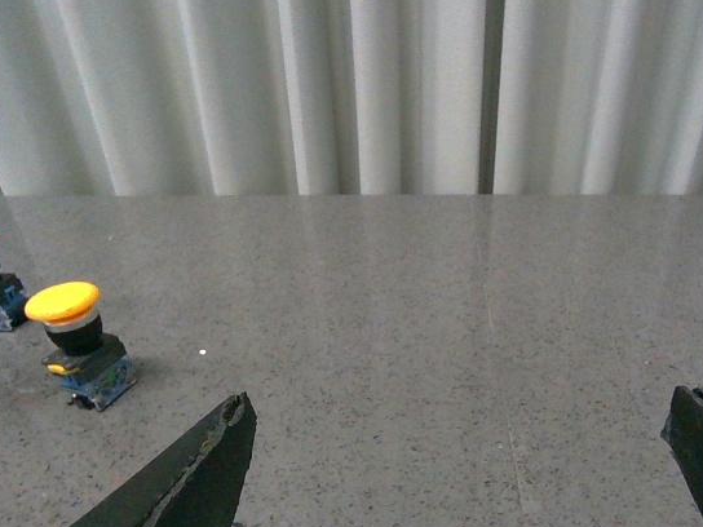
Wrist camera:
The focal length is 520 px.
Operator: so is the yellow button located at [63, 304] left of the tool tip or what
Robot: yes
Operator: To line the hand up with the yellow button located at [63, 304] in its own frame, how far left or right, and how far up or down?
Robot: It's 8.0 inches left and 3.3 inches down.
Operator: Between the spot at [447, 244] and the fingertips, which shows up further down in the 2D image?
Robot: The fingertips are further down in the 2D image.
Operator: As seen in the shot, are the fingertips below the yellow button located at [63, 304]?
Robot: Yes.
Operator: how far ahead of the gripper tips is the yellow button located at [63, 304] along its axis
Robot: Estimated 6.8 inches.
